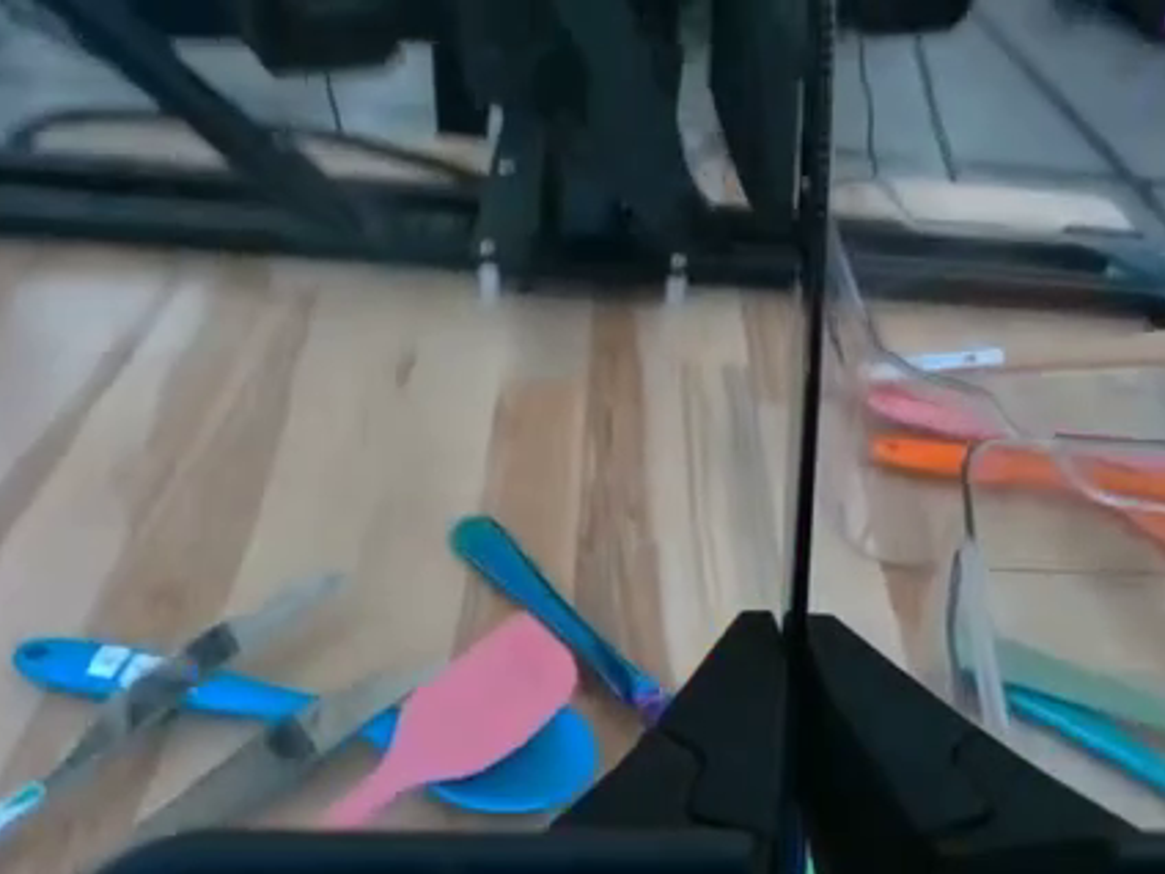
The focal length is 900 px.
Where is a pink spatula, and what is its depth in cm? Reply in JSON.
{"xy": [462, 718], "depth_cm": 29.3}
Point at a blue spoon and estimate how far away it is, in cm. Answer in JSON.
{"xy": [114, 669], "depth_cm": 29.7}
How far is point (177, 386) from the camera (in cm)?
42.1
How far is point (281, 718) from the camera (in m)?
0.293
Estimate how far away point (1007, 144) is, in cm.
301.0
